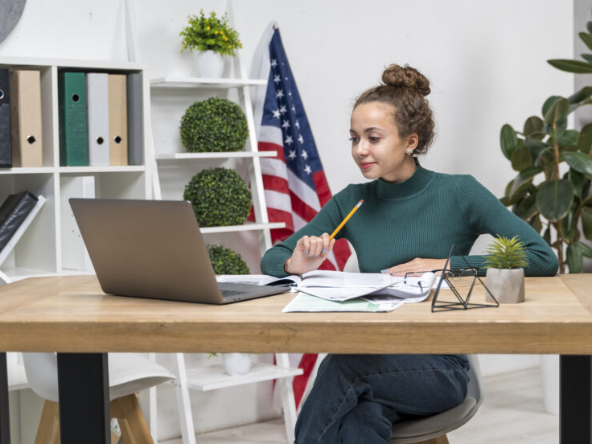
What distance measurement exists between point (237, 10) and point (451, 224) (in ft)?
5.20

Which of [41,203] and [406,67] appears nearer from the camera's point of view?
[406,67]

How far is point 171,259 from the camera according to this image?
1.53m

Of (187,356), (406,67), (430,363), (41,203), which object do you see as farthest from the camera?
(187,356)

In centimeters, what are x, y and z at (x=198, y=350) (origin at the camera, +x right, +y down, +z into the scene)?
(-16, 21, 140)

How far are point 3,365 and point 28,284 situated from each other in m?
0.39

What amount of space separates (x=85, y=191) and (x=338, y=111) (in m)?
1.34

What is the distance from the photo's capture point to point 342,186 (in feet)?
12.6

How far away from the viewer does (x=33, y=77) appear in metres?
2.75

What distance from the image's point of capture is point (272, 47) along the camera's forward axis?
3464mm

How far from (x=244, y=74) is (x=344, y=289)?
6.15ft

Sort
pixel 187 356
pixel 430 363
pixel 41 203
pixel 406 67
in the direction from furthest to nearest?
1. pixel 187 356
2. pixel 41 203
3. pixel 406 67
4. pixel 430 363

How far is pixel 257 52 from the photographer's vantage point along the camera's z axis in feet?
11.5

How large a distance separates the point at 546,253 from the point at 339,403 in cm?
57

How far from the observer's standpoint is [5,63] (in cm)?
270

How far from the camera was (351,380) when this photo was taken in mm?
1763

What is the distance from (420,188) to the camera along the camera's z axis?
2233mm

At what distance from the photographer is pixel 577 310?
1422 mm

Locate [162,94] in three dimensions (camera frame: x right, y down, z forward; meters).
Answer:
(-0.51, -0.49, 3.31)

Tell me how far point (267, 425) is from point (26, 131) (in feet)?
5.07

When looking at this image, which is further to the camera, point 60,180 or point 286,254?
point 60,180

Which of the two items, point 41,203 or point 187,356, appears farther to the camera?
point 187,356

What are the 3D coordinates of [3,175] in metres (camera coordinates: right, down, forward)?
(-1.00, -0.16, 3.01)
